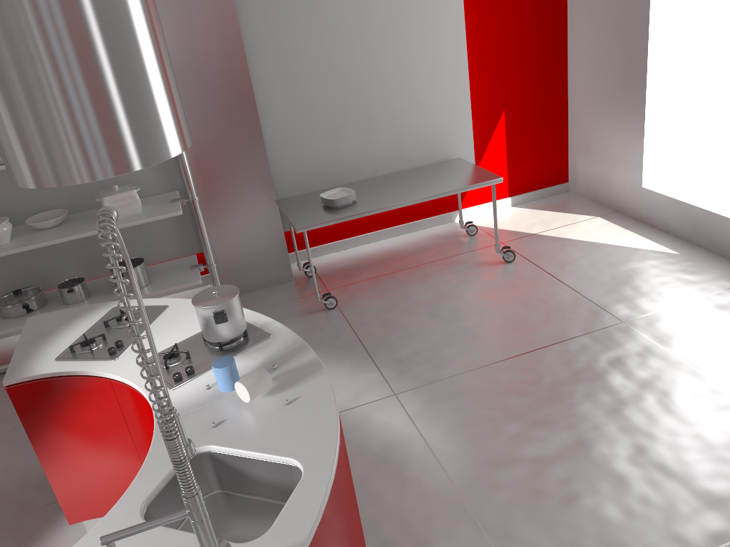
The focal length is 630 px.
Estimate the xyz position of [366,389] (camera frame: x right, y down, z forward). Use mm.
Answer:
(6, 668, 3621)

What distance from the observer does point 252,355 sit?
2436mm

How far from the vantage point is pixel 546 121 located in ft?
18.7

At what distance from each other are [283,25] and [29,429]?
311cm

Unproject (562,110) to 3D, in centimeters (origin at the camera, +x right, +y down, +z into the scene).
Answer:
(179, -147, 571)

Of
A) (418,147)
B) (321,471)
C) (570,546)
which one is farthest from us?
(418,147)

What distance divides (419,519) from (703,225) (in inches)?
125

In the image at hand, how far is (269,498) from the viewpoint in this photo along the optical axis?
1978 mm

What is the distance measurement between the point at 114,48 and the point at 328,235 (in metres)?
3.53

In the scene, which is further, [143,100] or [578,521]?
[578,521]

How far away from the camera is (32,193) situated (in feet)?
14.3

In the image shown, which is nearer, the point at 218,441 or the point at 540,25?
the point at 218,441

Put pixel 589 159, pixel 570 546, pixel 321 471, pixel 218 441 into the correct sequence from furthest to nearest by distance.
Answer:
1. pixel 589 159
2. pixel 570 546
3. pixel 218 441
4. pixel 321 471

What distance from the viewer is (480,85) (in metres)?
5.38

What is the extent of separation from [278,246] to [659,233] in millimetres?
2970

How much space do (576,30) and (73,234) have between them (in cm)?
426

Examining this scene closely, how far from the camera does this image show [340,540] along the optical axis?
182 cm

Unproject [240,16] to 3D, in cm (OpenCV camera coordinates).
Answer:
(-85, -176, 434)

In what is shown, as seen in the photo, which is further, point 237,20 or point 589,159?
point 589,159

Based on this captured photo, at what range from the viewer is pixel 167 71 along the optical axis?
220cm

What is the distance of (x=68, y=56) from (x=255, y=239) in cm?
300

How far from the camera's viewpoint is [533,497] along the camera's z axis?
273 centimetres

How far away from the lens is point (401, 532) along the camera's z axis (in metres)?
2.67
